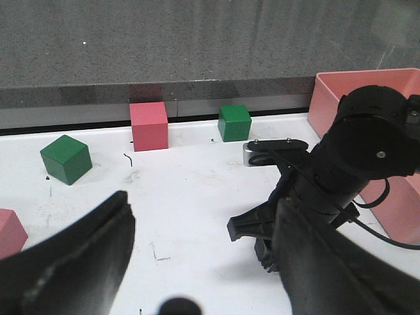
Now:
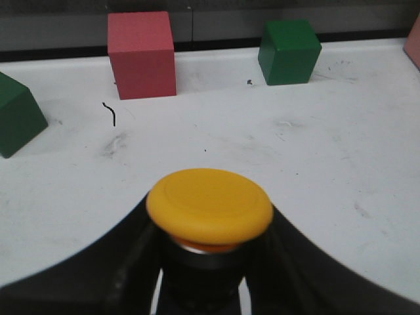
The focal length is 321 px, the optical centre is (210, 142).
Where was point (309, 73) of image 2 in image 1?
[247, 135]
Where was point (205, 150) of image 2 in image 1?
[185, 179]
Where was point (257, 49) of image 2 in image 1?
[217, 121]
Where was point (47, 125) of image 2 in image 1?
[92, 167]
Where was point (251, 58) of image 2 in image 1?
[213, 126]
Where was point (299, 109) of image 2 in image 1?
[241, 155]
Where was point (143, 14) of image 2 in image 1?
[149, 103]
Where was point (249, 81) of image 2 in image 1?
[212, 139]
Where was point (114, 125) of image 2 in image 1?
[131, 166]
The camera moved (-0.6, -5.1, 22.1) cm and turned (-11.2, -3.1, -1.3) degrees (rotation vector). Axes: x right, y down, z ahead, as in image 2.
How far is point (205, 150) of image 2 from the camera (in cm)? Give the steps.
Match in image 1: (185, 179)
Lens distortion: small
With the camera's turn undone = (185, 179) rotated by (11.2, 3.1, 1.3) degrees = (202, 116)
Shift in y = 116 - 150 = -34 px
Pixels from centre = 116 - 142 = -26 px
Depth = (focal length × move down - pixels from centre × move ahead) / shift = (321 × (-5.1) - (-26) × 22.1) / (-34) = (-1637.1 - (-574.6)) / (-34) = -1062.5 / (-34) = 31.2 cm
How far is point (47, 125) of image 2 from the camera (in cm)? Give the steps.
Match in image 1: (92, 167)
Lens distortion: small
With the camera's turn undone = (92, 167) rotated by (11.2, 3.1, 1.3) degrees = (111, 102)
Shift in x = 111 - 47 = 64 px
Pixels from centre = 111 - 210 = -99 px
Depth = (focal length × move right - pixels from centre × move ahead) / shift = (321 × (-0.6) - (-99) × 22.1) / 64 = (-192.6 - (-2187.9)) / 64 = 1995.3 / 64 = 31.2 cm
